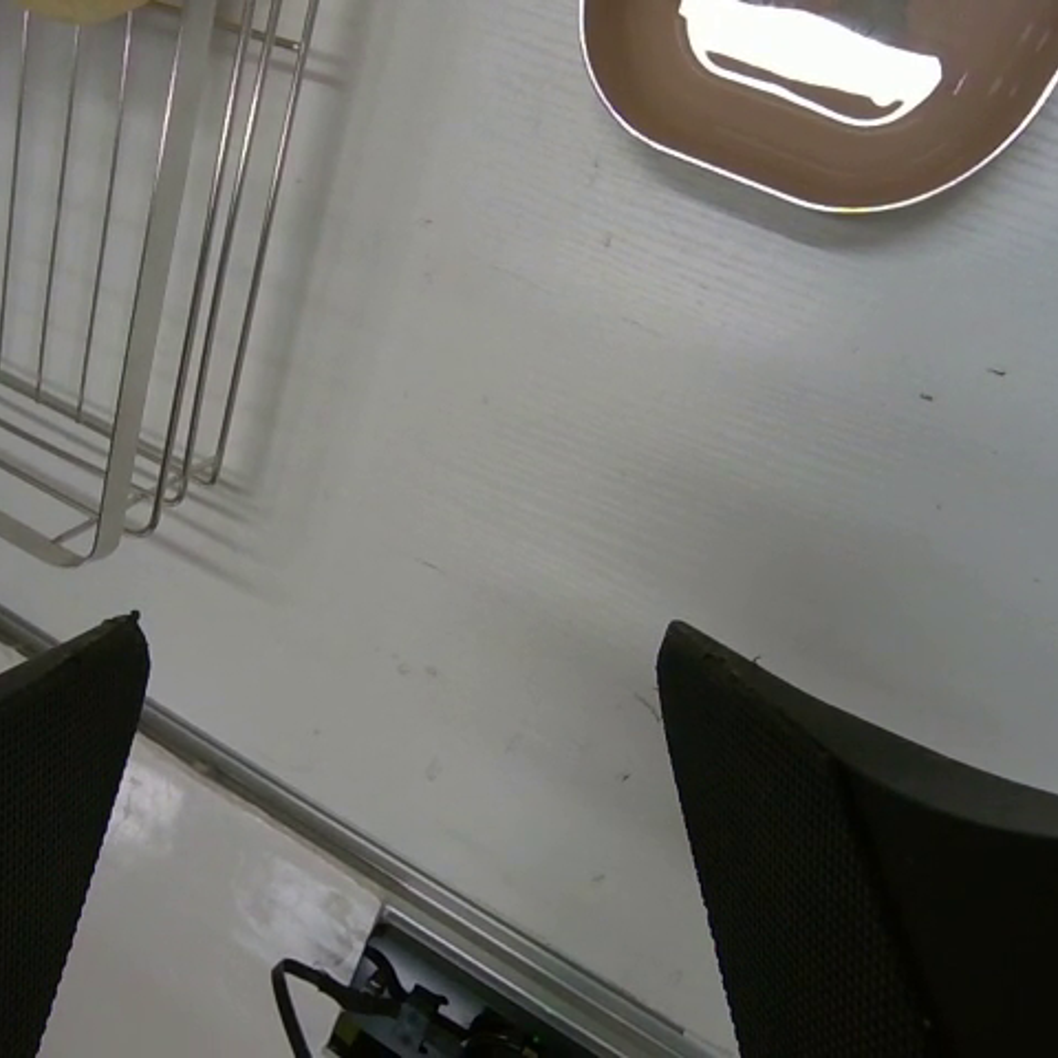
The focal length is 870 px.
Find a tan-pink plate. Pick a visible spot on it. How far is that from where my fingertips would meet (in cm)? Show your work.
Where the fingertips would meet: at (400, 638), depth ≈ 14.9 cm
Tan-pink plate: at (829, 104), depth ≈ 28.4 cm
Ahead = object depth − fingertip depth = 28.4 − 14.9 = 13.5 cm
Right of the fingertips ≈ 13.7 cm
Down from the fingertips ≈ -16.2 cm
Distance = √(ahead² + right² + down²) = √(13.5² + 13.7² + (-16.2)²) = 25.1 cm
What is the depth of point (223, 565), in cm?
45.2
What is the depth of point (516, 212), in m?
0.341
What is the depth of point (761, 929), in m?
0.102
